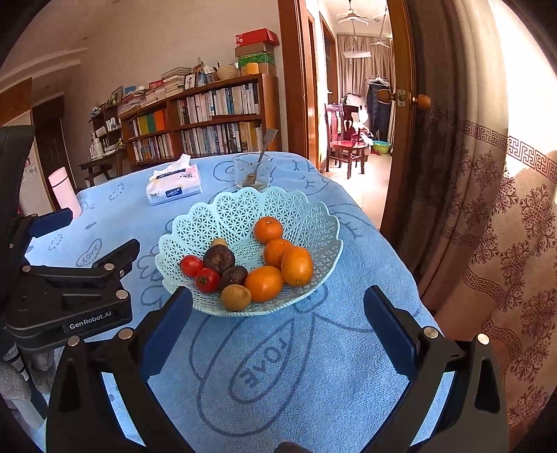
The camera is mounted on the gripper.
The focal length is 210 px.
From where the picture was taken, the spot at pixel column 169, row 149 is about 1609 mm away.
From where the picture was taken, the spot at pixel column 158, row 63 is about 1258 mm away.
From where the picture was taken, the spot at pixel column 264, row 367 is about 160 mm away.
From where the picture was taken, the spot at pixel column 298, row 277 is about 205 mm away.
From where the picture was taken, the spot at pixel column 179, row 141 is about 1521 mm away.
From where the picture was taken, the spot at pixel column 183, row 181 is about 428 mm away.
